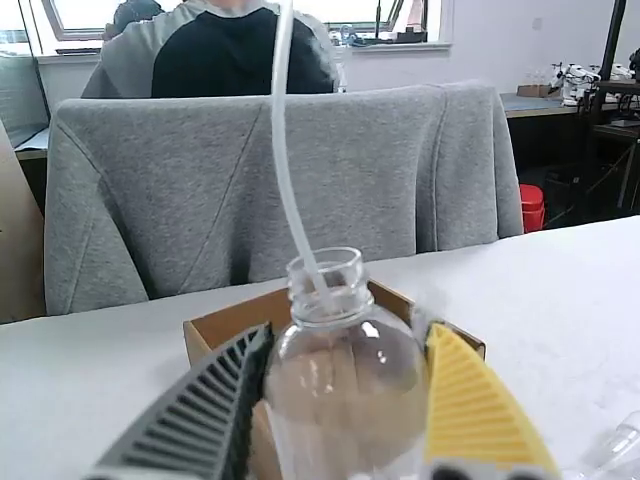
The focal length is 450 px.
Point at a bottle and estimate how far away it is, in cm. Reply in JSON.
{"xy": [345, 379], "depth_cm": 11.0}
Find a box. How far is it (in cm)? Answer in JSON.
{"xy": [252, 312], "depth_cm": 36.9}
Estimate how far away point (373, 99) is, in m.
0.470
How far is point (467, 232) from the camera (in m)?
0.550
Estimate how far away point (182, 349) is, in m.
0.394
